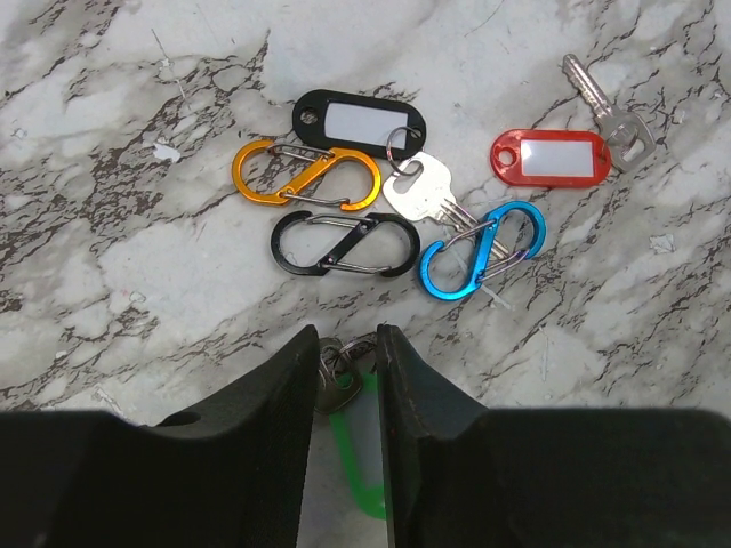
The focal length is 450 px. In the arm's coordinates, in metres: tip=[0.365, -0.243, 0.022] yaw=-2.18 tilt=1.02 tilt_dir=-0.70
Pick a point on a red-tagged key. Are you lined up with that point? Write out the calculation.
Red-tagged key: at (554, 159)
Going straight down, the gripper lands at: (345, 336)
Error right in the picture ≈ 0.080 m
Error up in the picture ≈ 0.067 m
Picture right, in the arm's axes = (cos(yaw), sin(yaw)) = (cos(-2.18), sin(-2.18)) = (-0.572, -0.820)
Picture up, in the arm's axes = (-sin(yaw), cos(yaw)) = (0.820, -0.572)
Move = error right × picture right + error up × picture up = 0.080 × (-0.572, -0.820) + 0.067 × (0.820, -0.572) = (0.009, -0.104) m
Goal = tip + move = (0.365, -0.243) + (0.009, -0.104) = (0.374, -0.347) m
Distance to move = √(0.009² + (-0.104)²) = 0.104 m
Lined up (within 0.02 m)? 0.104 ≥ 0.02, so no
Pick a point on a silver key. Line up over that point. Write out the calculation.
Silver key: at (623, 128)
Going straight down, the gripper lands at: (345, 336)
Error right in the picture ≈ 0.111 m
Error up in the picture ≈ 0.082 m
Picture right, in the arm's axes = (cos(yaw), sin(yaw)) = (cos(-2.18), sin(-2.18)) = (-0.572, -0.820)
Picture up, in the arm's axes = (-sin(yaw), cos(yaw)) = (0.820, -0.572)
Move = error right × picture right + error up × picture up = 0.111 × (-0.572, -0.820) + 0.082 × (0.820, -0.572) = (0.004, -0.138) m
Goal = tip + move = (0.365, -0.243) + (0.004, -0.138) = (0.369, -0.381) m
Distance to move = √(0.004² + (-0.138)²) = 0.138 m
Lined up already (within 0.02 m)? 0.138 ≥ 0.02, so no
